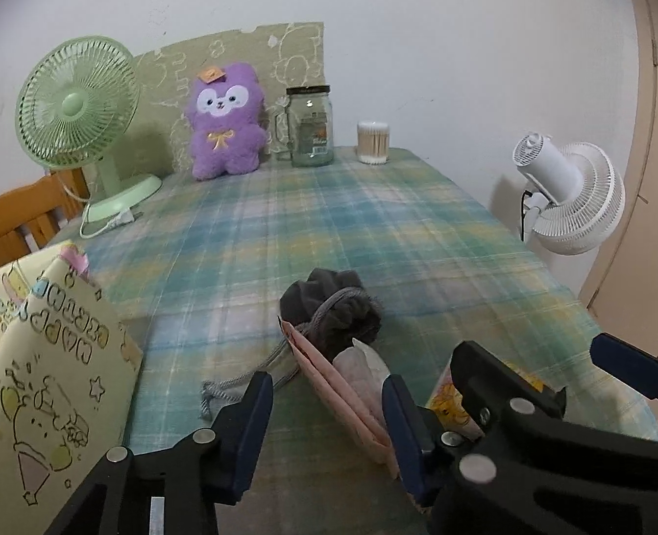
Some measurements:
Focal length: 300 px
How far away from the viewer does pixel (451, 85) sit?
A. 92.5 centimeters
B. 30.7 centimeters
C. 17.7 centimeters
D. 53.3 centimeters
D. 53.3 centimeters

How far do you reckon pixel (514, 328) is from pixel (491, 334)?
2.3 centimeters

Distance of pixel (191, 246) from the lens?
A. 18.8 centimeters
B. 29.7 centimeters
B. 29.7 centimeters

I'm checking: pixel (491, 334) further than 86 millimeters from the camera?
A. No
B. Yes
B. Yes

